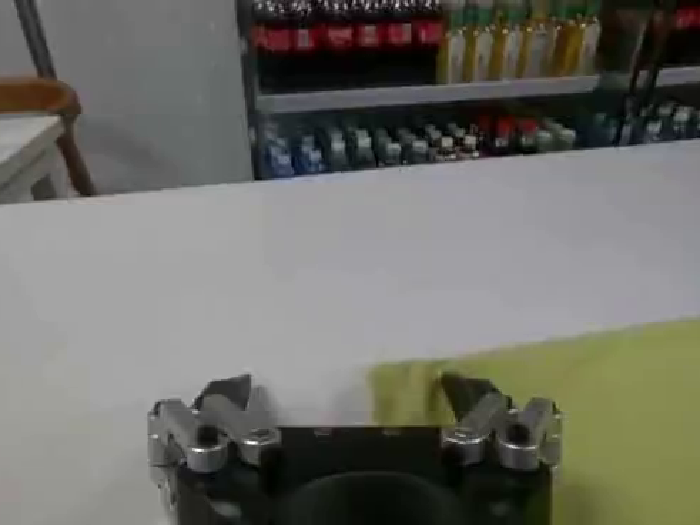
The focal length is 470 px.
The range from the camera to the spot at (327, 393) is 228 mm.
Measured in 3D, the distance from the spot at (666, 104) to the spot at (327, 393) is 1673 mm.
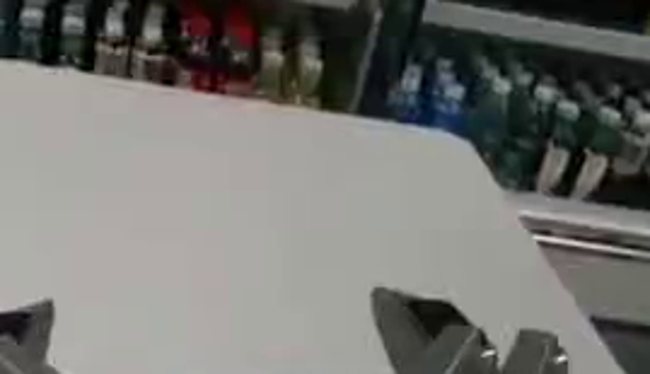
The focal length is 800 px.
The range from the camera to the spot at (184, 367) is 384 mm.
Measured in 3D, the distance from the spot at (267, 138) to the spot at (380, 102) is 773 mm.
